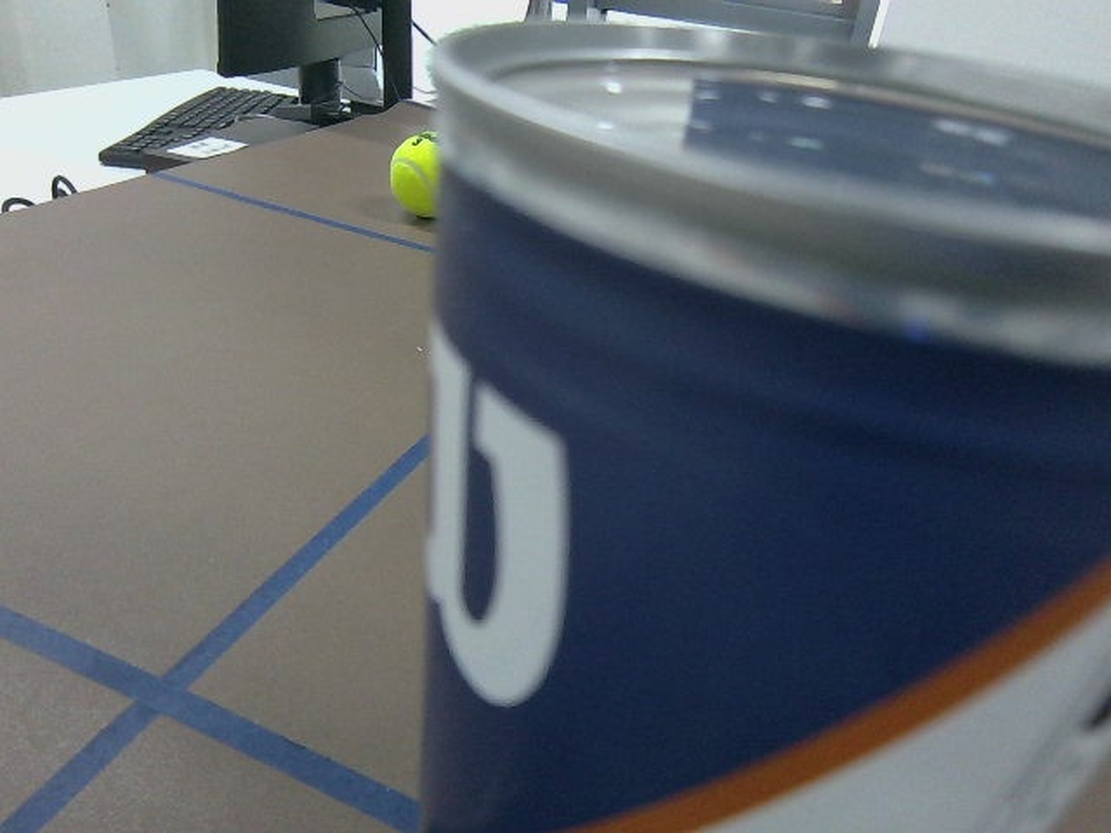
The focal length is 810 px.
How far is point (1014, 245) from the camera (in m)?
0.13
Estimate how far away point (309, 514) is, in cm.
33.6
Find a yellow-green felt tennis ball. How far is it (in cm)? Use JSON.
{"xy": [414, 165], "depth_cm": 62.7}
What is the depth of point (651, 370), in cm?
12.2
